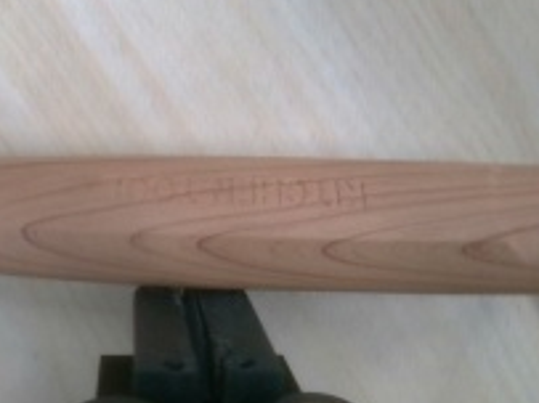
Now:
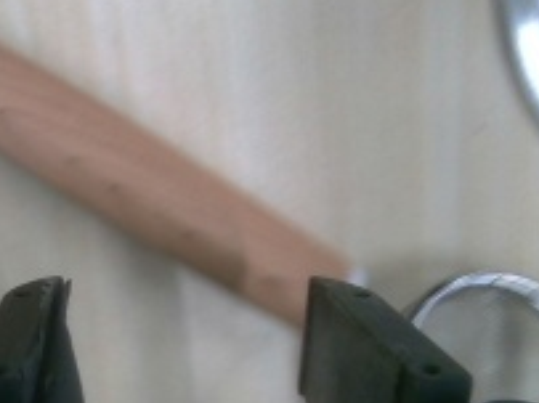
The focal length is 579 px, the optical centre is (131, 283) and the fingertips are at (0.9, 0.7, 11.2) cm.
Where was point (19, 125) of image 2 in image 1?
[53, 233]
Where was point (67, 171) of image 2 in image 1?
[134, 252]
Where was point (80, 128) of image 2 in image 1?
[126, 196]
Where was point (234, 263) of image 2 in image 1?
[407, 251]
